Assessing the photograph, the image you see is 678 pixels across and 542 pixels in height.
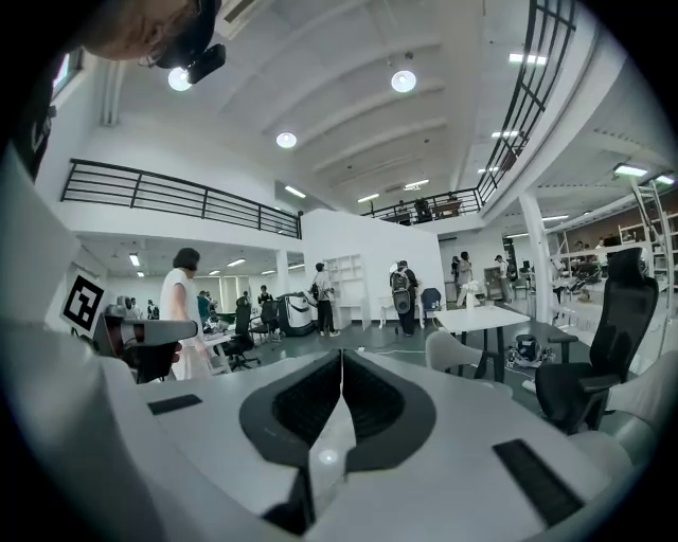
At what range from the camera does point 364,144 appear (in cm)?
490.9

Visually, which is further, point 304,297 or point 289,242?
point 289,242

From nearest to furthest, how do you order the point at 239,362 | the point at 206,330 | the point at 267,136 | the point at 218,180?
the point at 206,330 < the point at 239,362 < the point at 218,180 < the point at 267,136

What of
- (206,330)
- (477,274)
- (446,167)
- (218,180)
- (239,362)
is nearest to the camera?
(206,330)

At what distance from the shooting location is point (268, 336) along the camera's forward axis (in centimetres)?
381.5

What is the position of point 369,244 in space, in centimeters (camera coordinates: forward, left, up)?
(413.6, -71.5, 75.3)

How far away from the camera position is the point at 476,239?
4.71m

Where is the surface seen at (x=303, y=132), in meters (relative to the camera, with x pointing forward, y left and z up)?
(4.242, 1.286, 4.663)

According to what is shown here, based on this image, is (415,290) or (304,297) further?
(304,297)

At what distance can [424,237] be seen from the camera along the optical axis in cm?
357.2

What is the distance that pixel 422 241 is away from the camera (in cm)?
359.3

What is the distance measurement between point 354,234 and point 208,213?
146.35 inches

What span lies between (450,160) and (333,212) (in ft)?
19.13

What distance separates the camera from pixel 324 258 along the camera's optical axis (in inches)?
186.83

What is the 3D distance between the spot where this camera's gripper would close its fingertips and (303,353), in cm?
308.5

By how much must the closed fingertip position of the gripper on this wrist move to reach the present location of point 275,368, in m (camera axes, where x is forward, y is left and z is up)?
(0.684, 0.369, -0.497)

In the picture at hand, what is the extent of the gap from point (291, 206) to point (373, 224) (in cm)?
453.5

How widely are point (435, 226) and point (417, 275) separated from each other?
229.8cm

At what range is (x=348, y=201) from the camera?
8.70 m

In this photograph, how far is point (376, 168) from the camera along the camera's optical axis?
6.18 metres

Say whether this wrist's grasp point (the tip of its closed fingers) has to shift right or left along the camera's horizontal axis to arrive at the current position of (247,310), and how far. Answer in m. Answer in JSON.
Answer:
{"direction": "left", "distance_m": 1.463}

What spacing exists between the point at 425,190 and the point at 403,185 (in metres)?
1.39

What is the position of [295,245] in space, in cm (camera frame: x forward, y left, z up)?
(492.0, 149.7, 87.4)

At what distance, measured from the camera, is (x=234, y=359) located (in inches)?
80.17

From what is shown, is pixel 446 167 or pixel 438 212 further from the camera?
pixel 446 167

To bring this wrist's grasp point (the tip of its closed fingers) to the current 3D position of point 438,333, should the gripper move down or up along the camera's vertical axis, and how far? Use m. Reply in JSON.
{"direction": "down", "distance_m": 0.361}

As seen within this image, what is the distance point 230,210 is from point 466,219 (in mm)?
6833
